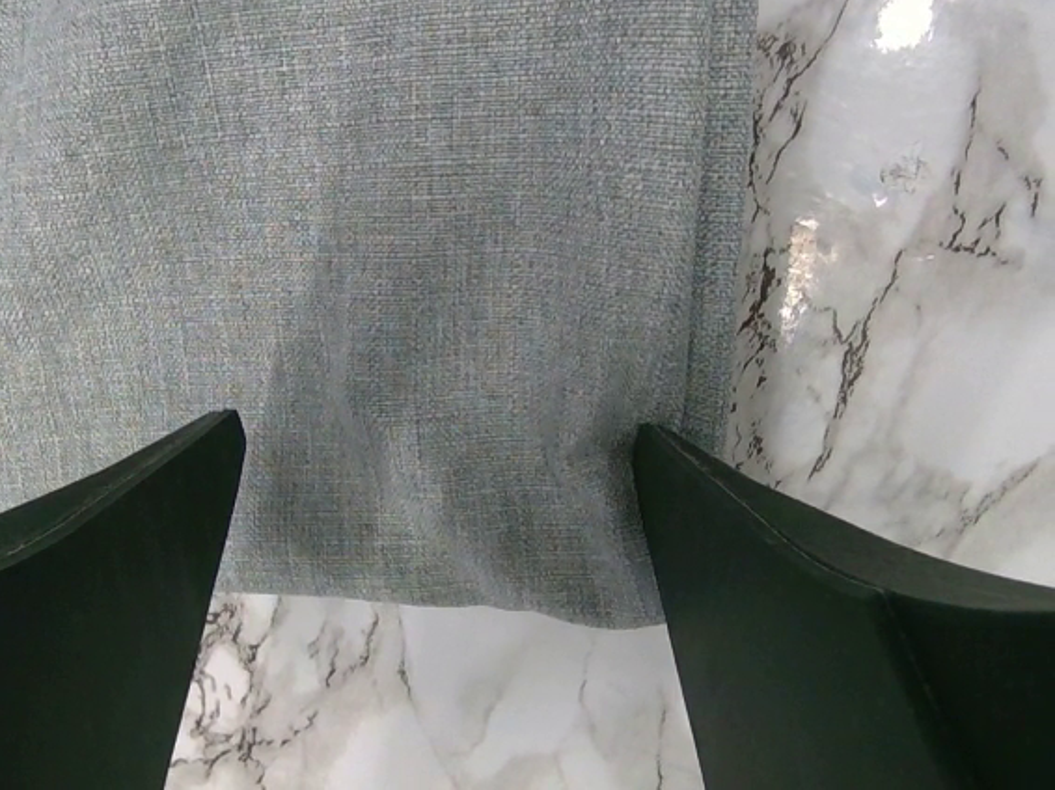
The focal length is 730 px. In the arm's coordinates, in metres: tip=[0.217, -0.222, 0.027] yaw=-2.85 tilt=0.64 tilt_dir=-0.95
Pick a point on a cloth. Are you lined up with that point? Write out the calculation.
Cloth: at (373, 174)
Going straight down, the gripper lands at: (437, 436)
Error right in the image: about -0.013 m
Error up in the image: about 0.053 m
Image right, in the arm's axes = (cos(yaw), sin(yaw)) = (cos(-2.85), sin(-2.85)) = (-0.958, -0.287)
Image up, in the arm's axes = (-sin(yaw), cos(yaw)) = (0.287, -0.958)
Move = error right * image right + error up * image up = -0.013 * (-0.958, -0.287) + 0.053 * (0.287, -0.958) = (0.028, -0.047) m
New position = tip + move = (0.217, -0.222) + (0.028, -0.047) = (0.245, -0.269) m
Distance to move = sqrt(0.028^2 + (-0.047)^2) = 0.055 m
Lined up (within 0.02 m)? 0.055 >= 0.02, so no
